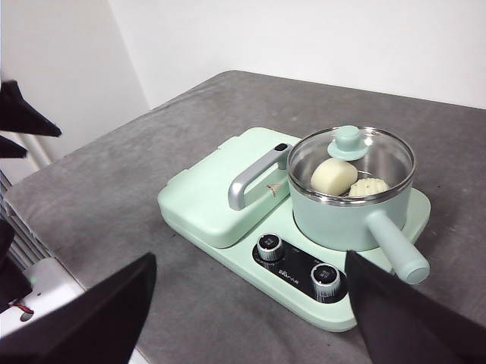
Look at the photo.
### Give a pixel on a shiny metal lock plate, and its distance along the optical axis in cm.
I can't find the shiny metal lock plate in this picture.

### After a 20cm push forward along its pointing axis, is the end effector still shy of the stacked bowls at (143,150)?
I don't see any stacked bowls in this image.

